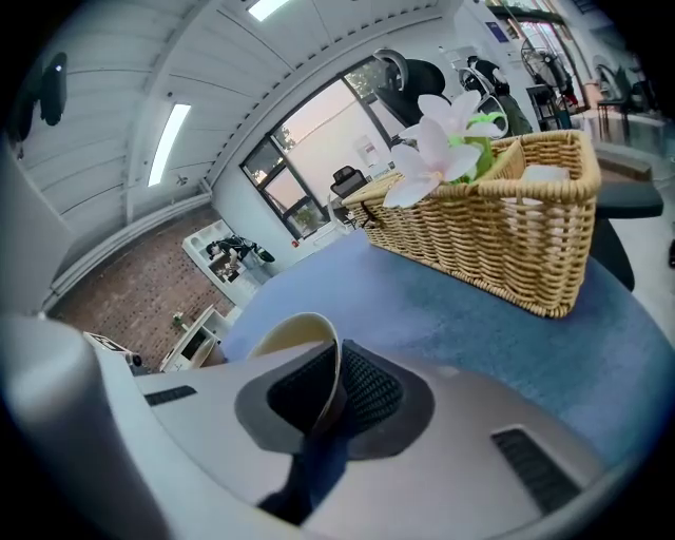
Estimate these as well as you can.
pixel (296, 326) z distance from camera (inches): 6
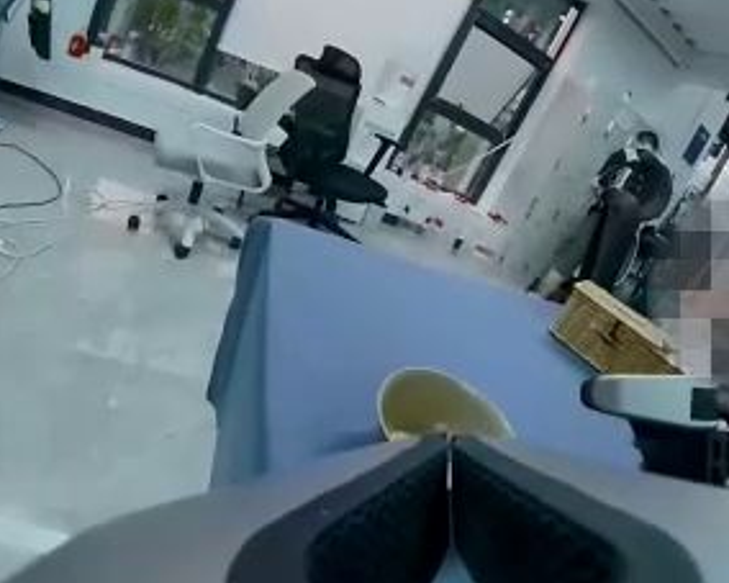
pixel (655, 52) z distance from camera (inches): 102
